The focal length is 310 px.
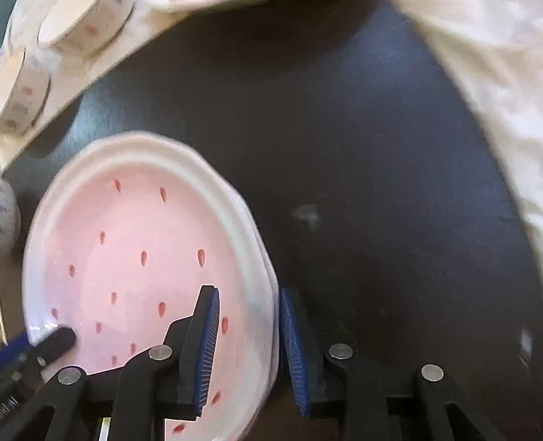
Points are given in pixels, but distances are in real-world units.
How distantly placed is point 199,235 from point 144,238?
4.0cm

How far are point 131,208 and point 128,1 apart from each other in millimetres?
212

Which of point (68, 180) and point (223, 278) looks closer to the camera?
point (223, 278)

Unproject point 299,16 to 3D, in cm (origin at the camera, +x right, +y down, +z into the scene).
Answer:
(2.2, -13.7, 17.3)

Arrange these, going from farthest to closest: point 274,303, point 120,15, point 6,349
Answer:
point 120,15 > point 6,349 > point 274,303

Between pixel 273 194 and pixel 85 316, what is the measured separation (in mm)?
147

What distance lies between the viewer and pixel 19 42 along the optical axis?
30.9 cm

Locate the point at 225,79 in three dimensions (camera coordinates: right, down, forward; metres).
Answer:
(-0.029, -0.093, 0.184)

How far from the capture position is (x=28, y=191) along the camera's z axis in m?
0.248

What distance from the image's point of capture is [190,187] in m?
0.136

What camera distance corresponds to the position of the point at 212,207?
0.427 feet

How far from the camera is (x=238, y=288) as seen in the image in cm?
12.9

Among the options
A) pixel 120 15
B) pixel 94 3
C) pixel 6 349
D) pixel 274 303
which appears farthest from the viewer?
pixel 120 15

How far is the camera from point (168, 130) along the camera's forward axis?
0.194 meters

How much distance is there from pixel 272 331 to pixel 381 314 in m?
0.061

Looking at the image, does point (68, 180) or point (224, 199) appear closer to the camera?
point (224, 199)

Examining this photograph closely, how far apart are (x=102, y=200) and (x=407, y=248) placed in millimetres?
176

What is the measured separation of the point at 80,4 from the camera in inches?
7.59

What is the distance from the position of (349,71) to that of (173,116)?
0.390ft

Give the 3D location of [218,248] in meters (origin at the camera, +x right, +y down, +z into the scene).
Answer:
(-0.024, 0.013, 0.138)

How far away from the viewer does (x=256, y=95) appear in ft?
0.577

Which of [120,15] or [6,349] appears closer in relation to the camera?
[6,349]

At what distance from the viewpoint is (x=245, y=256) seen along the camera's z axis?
124mm
